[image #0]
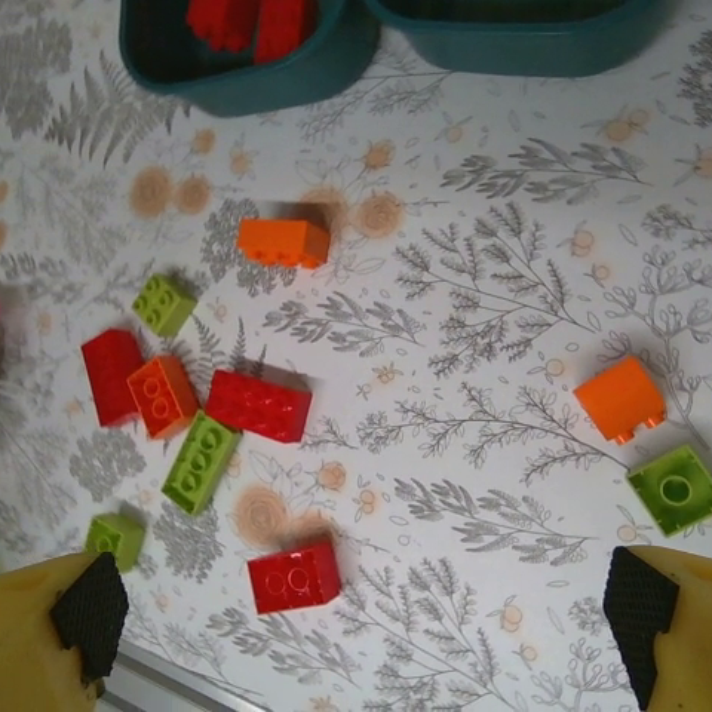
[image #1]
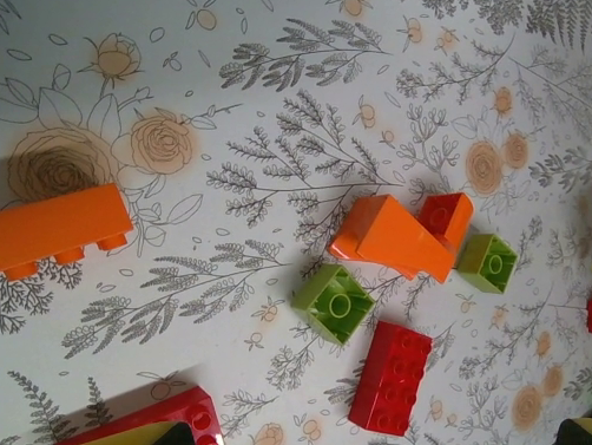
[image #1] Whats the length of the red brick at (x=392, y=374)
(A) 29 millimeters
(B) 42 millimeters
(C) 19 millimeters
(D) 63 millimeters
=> D
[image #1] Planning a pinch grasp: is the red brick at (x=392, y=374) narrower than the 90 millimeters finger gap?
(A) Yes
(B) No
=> A
